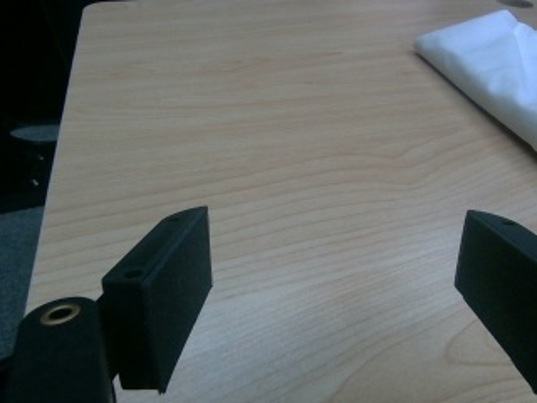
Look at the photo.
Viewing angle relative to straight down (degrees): 45
